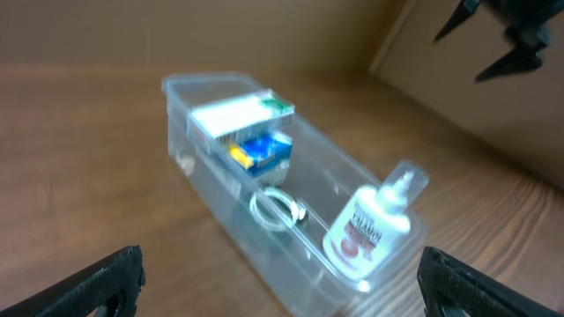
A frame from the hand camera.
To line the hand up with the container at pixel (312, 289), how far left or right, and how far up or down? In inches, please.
Right: 1.0 inches, down: 4.9 inches.
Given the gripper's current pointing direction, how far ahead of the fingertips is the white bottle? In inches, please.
Around 5.9 inches.
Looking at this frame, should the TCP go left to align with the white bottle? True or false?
False.
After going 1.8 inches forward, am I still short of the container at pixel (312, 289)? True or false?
True.
